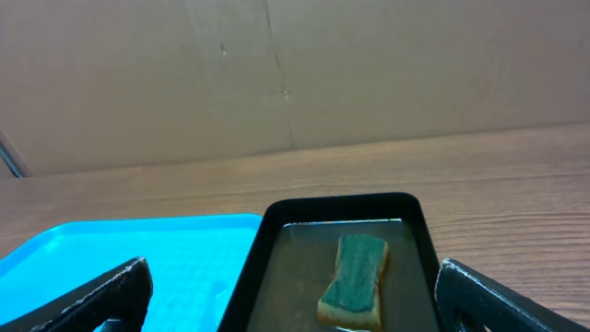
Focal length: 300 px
Question: Need depth of point column 191, row 121 from the camera.
A) 66.7 cm B) 38.2 cm C) 116.2 cm
Answer: A)

Question: What is the depth value of point column 312, row 162?
A) 452.2 cm B) 57.7 cm C) 227.7 cm D) 114.7 cm
Answer: B)

Question: If I'm looking through this camera, how far away is point column 565, row 53?
A) 48.9 cm B) 129.3 cm C) 79.5 cm
Answer: A)

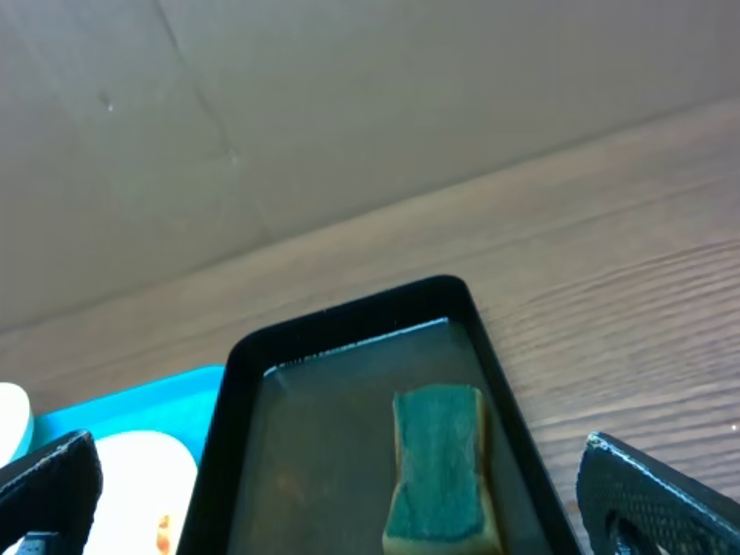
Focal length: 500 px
Question: Need depth of point column 150, row 54 from the camera.
A) 52.1 cm B) 11.0 cm C) 5.0 cm D) 23.9 cm
Answer: A)

Question: What is the depth value of point column 713, row 313?
A) 45.3 cm B) 63.4 cm C) 88.9 cm D) 32.3 cm
Answer: D)

Question: If I'm looking through this camera, how far away is point column 87, row 215?
A) 60.6 cm B) 100.7 cm C) 167.6 cm
Answer: A)

